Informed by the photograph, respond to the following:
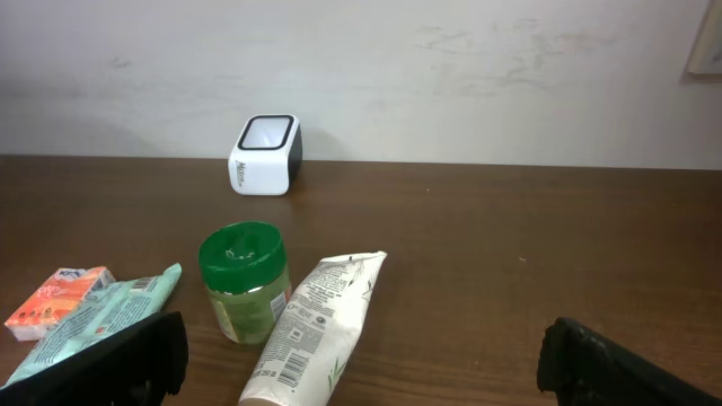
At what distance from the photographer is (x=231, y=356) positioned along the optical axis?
11.72 inches

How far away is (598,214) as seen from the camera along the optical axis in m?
0.456

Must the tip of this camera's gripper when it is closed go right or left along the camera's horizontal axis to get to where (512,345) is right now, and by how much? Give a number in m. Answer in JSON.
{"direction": "right", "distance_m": 0.125}

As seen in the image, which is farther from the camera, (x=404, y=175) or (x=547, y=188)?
(x=404, y=175)

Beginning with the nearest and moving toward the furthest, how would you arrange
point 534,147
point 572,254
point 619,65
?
1. point 572,254
2. point 619,65
3. point 534,147

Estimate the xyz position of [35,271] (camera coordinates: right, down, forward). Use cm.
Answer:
(-36.8, 7.9, 41.3)

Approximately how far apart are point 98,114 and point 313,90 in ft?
1.419

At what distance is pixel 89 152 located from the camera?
74.3cm

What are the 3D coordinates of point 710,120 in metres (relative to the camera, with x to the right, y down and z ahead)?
(0.498, -0.116, 0.513)

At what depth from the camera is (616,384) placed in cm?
6.9

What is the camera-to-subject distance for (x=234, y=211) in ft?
1.679

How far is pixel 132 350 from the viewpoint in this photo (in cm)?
7.7

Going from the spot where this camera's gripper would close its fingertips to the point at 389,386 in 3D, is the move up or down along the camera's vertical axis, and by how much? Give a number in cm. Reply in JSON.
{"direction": "down", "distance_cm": 10.1}

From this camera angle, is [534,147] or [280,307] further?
[534,147]

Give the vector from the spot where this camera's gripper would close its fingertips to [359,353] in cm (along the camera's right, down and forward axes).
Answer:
(0.1, 8.8, 20.0)

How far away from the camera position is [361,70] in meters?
0.569

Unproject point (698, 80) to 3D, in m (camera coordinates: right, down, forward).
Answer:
(0.461, -0.164, 0.491)

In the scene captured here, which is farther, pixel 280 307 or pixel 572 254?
pixel 572 254

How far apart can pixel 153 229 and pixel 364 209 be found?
0.280 m

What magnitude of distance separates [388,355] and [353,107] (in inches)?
16.38

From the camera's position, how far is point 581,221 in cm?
44.5

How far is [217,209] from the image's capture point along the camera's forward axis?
20.50 inches

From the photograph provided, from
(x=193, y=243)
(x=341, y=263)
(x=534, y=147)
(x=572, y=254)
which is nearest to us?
(x=341, y=263)

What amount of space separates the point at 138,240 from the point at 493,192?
18.89 inches

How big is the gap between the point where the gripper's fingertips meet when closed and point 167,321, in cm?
4.8

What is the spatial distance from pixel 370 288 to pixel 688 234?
379 mm

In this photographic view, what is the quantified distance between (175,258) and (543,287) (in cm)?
39.6
